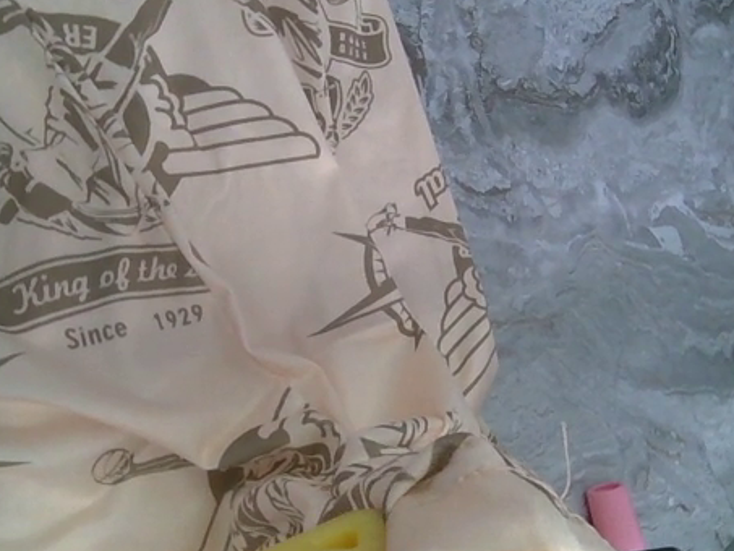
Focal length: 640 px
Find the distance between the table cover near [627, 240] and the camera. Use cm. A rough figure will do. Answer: 40
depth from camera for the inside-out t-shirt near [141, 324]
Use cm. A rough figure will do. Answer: 23
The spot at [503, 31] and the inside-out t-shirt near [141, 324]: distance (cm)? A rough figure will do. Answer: 27
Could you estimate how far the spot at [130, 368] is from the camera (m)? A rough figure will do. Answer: 0.22
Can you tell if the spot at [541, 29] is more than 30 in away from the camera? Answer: no
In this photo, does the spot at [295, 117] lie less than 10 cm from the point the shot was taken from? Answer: no
